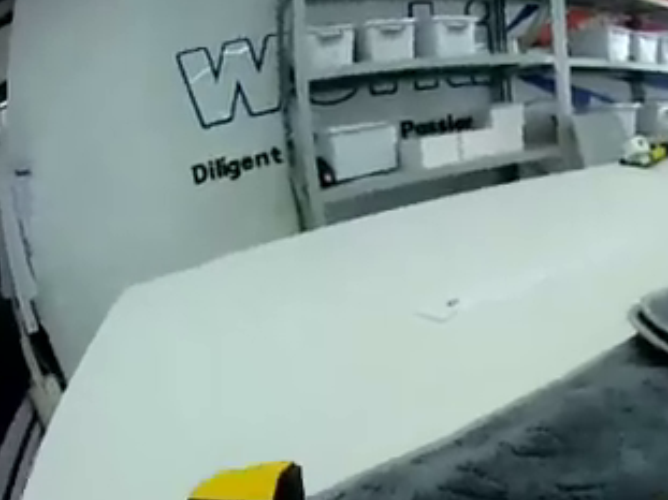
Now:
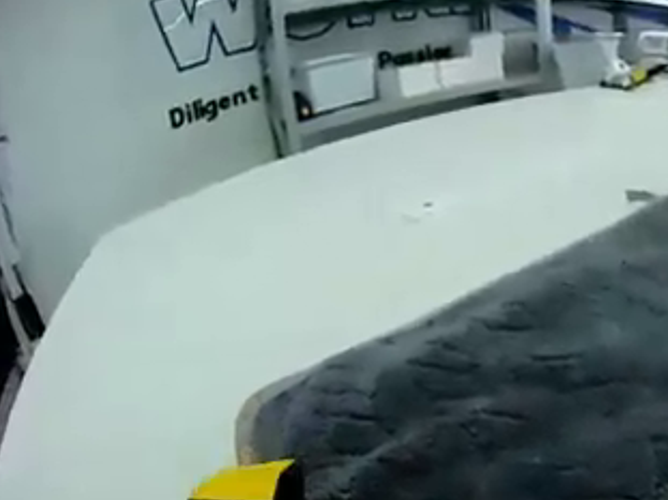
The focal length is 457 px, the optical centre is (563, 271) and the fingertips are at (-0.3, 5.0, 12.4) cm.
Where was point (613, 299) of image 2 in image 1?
[634, 423]
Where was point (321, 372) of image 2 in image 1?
[354, 492]
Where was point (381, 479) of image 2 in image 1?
out of view
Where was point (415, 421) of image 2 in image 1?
out of view
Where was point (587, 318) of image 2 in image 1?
[610, 445]
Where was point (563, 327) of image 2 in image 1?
[587, 454]
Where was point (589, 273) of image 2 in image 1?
[611, 395]
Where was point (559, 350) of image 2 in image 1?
[583, 480]
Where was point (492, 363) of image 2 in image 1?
[521, 491]
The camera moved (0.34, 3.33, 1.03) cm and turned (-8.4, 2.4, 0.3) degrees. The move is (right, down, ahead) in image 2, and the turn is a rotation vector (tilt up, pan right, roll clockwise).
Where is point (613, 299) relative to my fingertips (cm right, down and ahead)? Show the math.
Same point in image 1: (634, 423)
Lens distortion: too large to triangulate
Estimated depth: about 25.1 cm
Right of the camera = (x - centre x) * depth / focal length = (613 - 563) * 25.1 / 457 = 2.7 cm
Down from the camera = (y - centre y) * depth / focal length = (299 - 271) * 25.1 / 457 = 1.5 cm
From the fingertips = (right, down, depth) - fingertips = (2.7, 1.5, 25.1) - (-0.3, 5.0, 12.4) = (3.0, -3.5, 12.7) cm
Between the fingers? no
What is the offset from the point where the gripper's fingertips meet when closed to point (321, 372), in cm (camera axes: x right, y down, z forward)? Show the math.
Same point in image 1: (354, 492)
Lens distortion: too large to triangulate
Estimated depth: about 19.6 cm
Right of the camera: about -11.8 cm
Down from the camera: about 4.9 cm
From the fingertips = (right, down, depth) - fingertips = (-11.8, 4.9, 19.6) - (-0.3, 5.0, 12.4) = (-11.5, -0.1, 7.2) cm
Between the fingers? no
